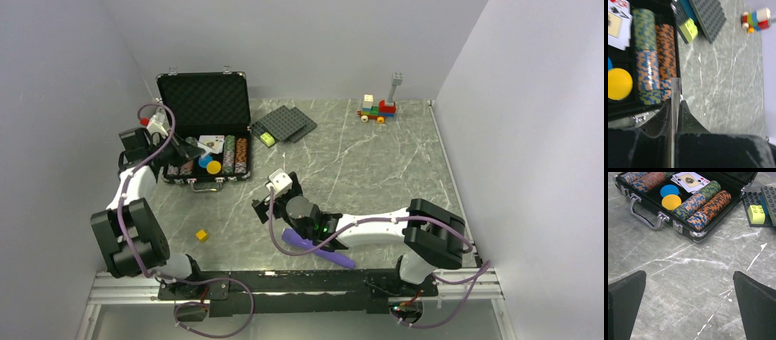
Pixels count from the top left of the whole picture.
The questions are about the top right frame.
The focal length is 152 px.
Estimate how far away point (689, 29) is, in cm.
35.4
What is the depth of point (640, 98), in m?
0.26
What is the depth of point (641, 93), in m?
0.25
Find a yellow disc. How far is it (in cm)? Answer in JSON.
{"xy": [616, 83], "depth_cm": 23.4}
